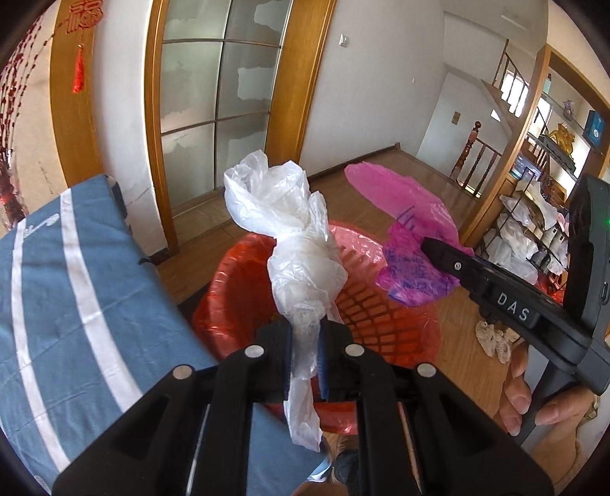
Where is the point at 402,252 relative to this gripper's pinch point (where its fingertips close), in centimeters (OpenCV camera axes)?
(7.1, -3.3, 2.8)

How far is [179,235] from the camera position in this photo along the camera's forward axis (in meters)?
1.24

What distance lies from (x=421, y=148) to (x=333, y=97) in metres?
3.88

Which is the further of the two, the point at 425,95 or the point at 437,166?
the point at 437,166

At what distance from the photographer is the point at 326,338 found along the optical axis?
0.09 metres

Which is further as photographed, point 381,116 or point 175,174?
point 381,116

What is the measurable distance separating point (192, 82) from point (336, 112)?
1099mm

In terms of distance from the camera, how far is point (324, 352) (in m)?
0.08

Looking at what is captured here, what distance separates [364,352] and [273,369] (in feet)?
0.10

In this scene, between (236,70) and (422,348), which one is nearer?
(422,348)

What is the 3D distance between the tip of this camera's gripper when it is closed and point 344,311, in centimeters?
32.4

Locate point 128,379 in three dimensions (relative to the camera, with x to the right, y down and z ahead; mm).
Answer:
(-151, 111, 136)

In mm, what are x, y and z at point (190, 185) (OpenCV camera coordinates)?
(-715, -403, 1314)

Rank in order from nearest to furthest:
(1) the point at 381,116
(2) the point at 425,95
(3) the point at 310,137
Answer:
(3) the point at 310,137, (1) the point at 381,116, (2) the point at 425,95

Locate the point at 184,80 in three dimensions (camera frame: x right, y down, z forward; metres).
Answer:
(-0.597, -0.847, 0.834)

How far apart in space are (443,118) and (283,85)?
4.32m

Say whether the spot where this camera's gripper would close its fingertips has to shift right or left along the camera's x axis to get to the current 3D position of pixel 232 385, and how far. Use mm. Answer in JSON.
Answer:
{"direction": "left", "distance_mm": 20}

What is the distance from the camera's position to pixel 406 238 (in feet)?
0.53

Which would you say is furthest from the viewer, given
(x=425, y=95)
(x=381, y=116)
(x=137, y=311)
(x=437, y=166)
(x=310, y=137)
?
(x=437, y=166)

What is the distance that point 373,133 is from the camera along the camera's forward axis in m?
2.34

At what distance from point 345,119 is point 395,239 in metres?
1.93

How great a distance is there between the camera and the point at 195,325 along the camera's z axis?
21.5 centimetres

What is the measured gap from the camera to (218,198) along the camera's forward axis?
1545 mm

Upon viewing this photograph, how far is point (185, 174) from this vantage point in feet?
4.04

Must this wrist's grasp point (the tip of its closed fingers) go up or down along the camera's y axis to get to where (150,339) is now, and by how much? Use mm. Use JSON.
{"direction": "down", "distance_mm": 47}

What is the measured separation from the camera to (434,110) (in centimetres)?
378.7

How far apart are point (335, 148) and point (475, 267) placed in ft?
6.61
